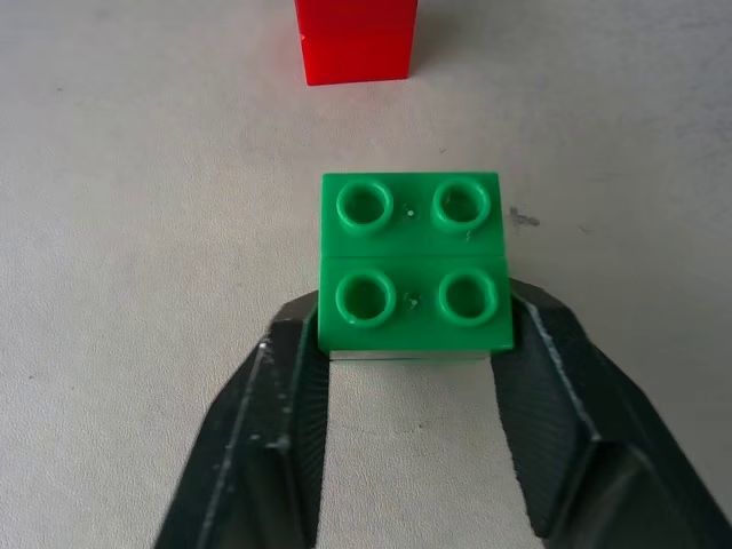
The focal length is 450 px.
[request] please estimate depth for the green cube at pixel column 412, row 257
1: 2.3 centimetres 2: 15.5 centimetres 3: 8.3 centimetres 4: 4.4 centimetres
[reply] 3: 8.3 centimetres
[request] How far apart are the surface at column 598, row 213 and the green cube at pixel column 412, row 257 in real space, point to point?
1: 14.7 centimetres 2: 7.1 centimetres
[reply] 2: 7.1 centimetres
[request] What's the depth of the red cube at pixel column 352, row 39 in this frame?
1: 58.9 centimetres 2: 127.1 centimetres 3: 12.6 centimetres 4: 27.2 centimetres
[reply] 3: 12.6 centimetres
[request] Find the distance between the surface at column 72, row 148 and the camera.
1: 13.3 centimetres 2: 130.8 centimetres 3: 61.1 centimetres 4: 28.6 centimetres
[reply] 1: 13.3 centimetres
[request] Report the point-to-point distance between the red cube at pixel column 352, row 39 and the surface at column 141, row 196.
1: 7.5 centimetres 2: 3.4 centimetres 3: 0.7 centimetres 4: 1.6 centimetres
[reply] 1: 7.5 centimetres
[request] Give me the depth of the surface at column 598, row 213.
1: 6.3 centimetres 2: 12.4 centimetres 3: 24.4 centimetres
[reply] 2: 12.4 centimetres
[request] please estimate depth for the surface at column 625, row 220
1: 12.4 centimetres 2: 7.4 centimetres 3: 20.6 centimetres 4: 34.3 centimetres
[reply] 1: 12.4 centimetres
